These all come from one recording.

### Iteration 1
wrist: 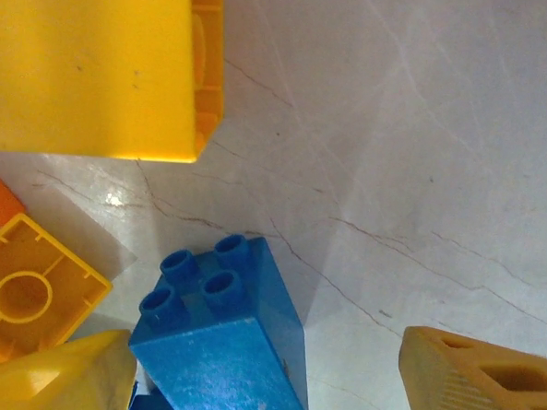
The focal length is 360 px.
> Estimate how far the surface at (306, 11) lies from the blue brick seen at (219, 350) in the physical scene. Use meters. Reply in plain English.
0.076 meters or so.
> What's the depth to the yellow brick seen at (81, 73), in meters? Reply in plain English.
It's roughly 0.054 meters from the lens.
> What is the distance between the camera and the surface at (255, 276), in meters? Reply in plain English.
Its depth is about 0.087 meters.

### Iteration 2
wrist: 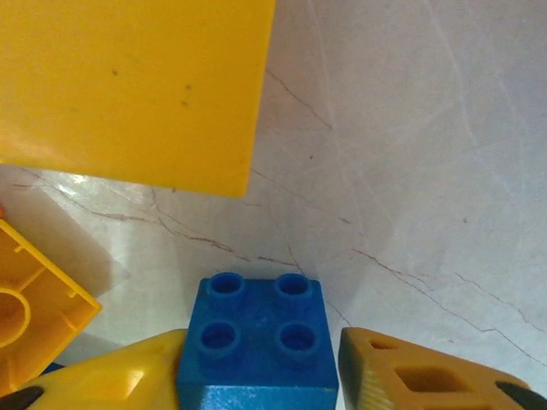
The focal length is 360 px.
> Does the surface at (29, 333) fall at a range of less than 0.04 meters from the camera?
no
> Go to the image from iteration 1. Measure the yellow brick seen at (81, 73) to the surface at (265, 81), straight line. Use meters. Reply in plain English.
Straight line: 0.042 meters.

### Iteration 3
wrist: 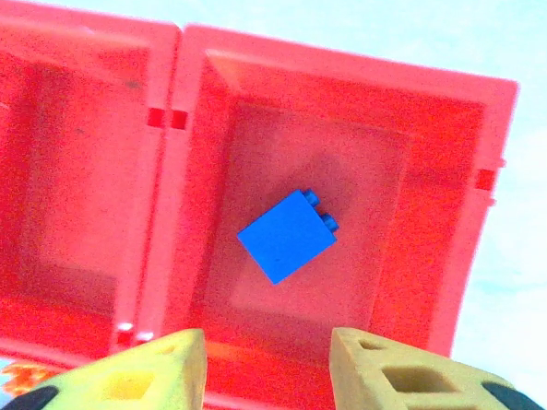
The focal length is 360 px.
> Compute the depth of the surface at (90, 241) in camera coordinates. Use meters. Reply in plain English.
Close to 0.218 meters.
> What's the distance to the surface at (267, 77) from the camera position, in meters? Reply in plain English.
That's 0.148 meters.
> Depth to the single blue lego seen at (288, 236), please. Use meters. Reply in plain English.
Its depth is about 0.177 meters.
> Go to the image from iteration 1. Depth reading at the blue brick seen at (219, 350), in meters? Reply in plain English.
About 0.078 meters from the camera.

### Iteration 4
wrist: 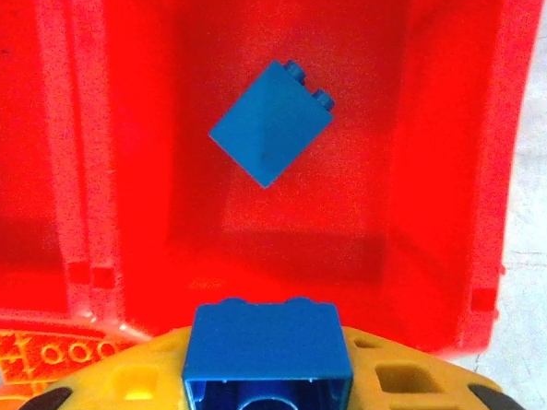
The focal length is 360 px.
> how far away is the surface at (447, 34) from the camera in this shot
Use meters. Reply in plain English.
Somewhere near 0.122 meters.

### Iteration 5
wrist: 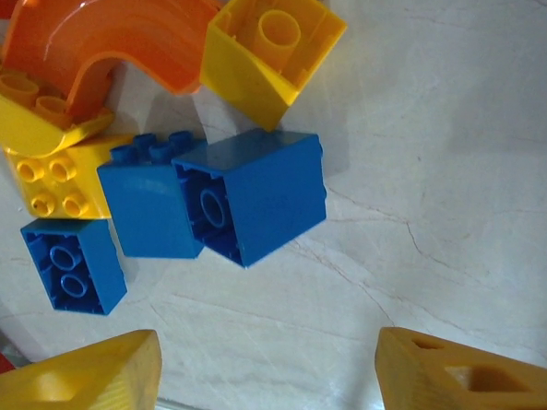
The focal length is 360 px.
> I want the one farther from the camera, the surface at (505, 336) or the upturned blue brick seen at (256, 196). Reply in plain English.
The surface at (505, 336) is deeper.
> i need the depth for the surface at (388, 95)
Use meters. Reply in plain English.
Its depth is about 0.129 meters.
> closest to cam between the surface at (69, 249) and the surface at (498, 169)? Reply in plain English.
The surface at (498, 169) is nearer.

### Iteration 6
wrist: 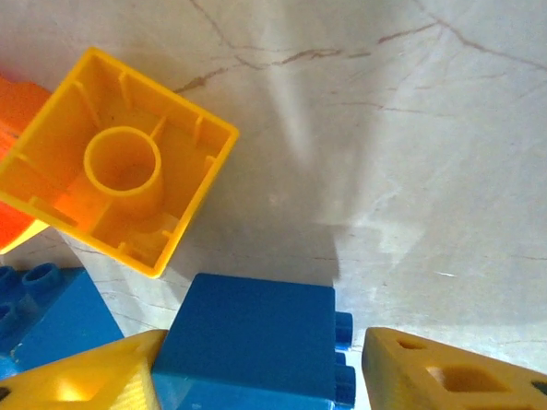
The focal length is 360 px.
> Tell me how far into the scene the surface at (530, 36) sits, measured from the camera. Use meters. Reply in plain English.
I'd say 0.063 meters.
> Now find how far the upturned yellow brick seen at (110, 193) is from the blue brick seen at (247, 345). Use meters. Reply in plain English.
The distance is about 0.043 meters.
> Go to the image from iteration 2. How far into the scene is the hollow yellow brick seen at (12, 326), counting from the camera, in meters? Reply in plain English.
That's 0.081 meters.
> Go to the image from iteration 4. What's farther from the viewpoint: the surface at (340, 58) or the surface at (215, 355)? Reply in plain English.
Probably the surface at (340, 58).
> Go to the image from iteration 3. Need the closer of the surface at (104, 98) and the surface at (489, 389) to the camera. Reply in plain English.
The surface at (489, 389) is nearer.
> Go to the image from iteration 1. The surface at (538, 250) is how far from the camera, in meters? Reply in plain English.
Estimated at 0.102 meters.
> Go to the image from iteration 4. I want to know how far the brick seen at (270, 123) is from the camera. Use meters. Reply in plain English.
0.140 meters or so.
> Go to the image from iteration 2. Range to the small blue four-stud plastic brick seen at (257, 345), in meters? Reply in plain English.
Depth: 0.076 meters.
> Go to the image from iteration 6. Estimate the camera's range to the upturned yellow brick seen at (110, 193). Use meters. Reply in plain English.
Approximately 0.062 meters.
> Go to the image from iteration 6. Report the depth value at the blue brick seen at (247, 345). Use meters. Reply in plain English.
Estimated at 0.078 meters.
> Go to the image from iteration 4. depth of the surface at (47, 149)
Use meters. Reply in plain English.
I'd estimate 0.180 meters.
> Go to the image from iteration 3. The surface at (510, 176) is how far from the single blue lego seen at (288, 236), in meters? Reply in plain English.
It comes to 0.129 meters.
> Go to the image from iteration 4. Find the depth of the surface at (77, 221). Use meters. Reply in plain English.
Roughly 0.106 meters.
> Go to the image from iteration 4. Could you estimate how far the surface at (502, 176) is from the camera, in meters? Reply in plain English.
Roughly 0.099 meters.
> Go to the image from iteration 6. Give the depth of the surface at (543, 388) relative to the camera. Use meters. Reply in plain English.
0.062 meters from the camera.
